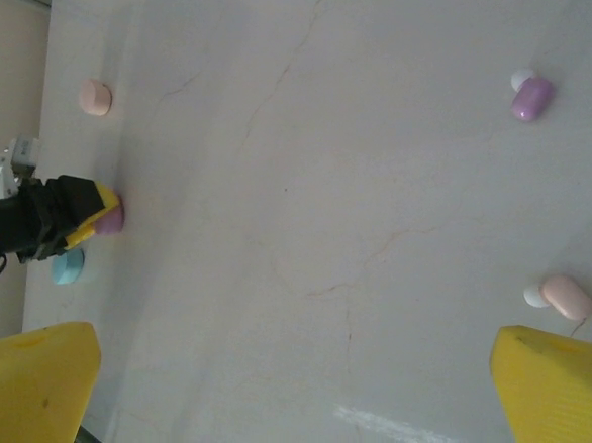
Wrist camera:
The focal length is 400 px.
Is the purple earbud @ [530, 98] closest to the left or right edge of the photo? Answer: Right.
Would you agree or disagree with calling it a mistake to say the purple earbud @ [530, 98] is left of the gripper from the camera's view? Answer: Agree.
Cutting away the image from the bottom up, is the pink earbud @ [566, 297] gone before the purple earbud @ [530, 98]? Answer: Yes.
